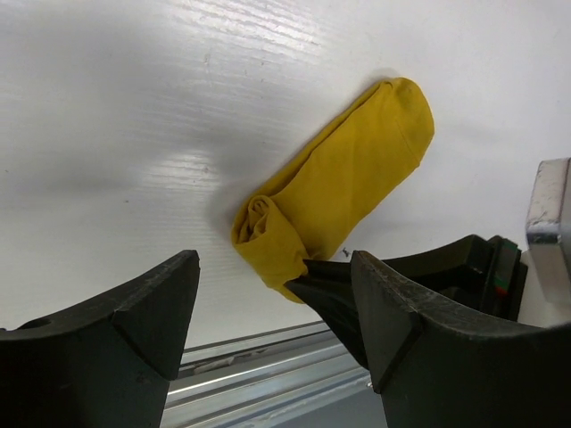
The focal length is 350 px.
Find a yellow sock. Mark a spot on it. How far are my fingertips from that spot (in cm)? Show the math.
Where the fingertips would meet: at (274, 257), depth: about 14.9 cm
Yellow sock: at (302, 214), depth: about 23.6 cm
Ahead = object depth - fingertip depth = 23.6 - 14.9 = 8.7 cm
Right of the fingertips: about 1.5 cm
Down from the fingertips: about -1.9 cm
Distance = sqrt(ahead^2 + right^2 + down^2) = sqrt(8.7^2 + 1.5^2 + (-1.9)^2) = 9.0 cm
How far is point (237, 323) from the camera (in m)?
0.262
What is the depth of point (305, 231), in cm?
24.2
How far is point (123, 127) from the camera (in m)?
0.165
